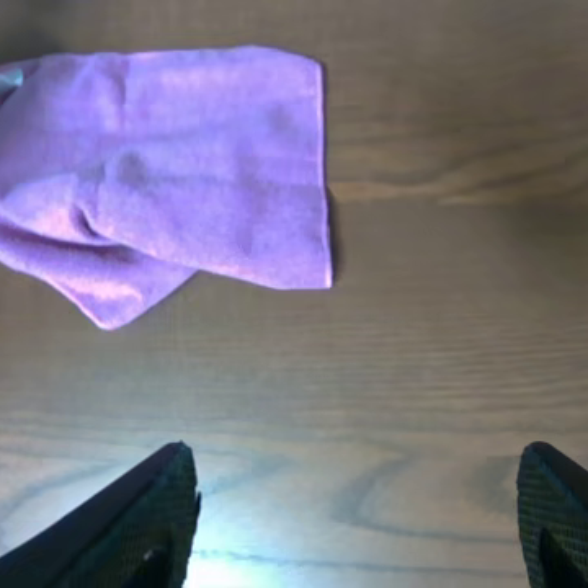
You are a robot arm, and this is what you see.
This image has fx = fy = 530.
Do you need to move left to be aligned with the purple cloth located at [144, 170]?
Yes
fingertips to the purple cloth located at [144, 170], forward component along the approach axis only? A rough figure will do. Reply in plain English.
Roughly 0.28 metres ahead of the tips.
